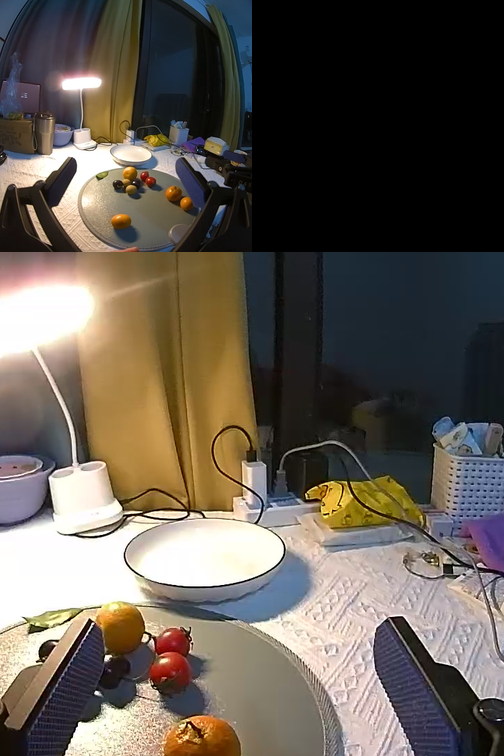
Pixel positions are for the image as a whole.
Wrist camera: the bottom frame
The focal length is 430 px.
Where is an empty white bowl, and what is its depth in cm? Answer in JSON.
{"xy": [205, 560], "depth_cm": 49.7}
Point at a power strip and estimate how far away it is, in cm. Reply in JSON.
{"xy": [273, 508], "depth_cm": 60.1}
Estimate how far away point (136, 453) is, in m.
0.635
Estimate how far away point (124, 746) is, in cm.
23.9
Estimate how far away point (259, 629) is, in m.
0.370
